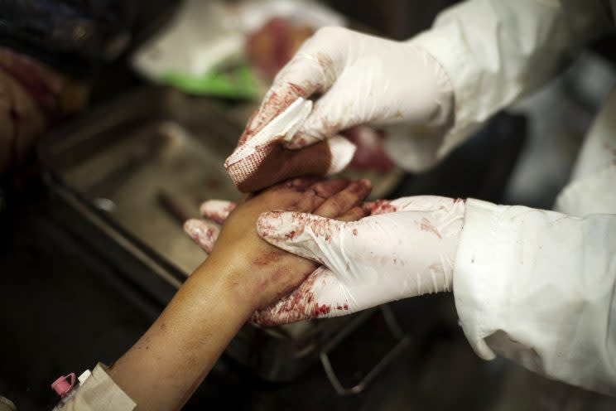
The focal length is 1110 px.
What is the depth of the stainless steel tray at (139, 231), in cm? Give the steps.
Edge pixels: (143, 87), (278, 382)
Actual size ≈ 28.5 cm
Size in the image = √((278 - 143)² + (382 - 87)²) = 324 px
Depth = focal length · actual size / size in the image = 1110 · 28.5 / 324 = 97.6 cm
